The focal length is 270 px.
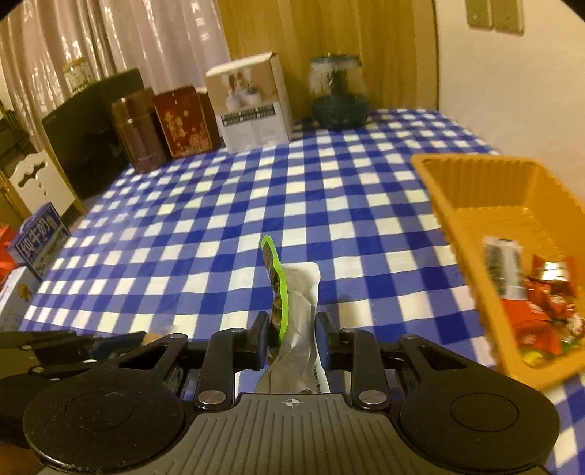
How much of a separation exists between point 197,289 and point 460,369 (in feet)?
0.874

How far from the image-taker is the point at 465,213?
11.29 inches

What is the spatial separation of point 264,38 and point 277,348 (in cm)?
63.1

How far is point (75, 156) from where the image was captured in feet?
2.282

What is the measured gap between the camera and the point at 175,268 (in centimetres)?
31.3

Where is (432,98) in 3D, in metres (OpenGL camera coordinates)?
(0.370, 0.401, -0.560)

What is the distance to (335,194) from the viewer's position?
0.362m

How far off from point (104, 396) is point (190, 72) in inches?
63.35

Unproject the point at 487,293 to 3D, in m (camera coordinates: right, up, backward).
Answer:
(0.127, -0.026, -0.141)

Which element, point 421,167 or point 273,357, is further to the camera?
point 421,167

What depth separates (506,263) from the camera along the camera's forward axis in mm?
195

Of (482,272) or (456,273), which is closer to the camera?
(482,272)

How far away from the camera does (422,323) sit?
0.205 meters

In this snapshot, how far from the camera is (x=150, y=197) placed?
469 millimetres

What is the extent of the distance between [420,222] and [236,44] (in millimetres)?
546

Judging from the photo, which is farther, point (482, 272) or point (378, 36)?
point (378, 36)

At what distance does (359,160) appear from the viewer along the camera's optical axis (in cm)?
42.0
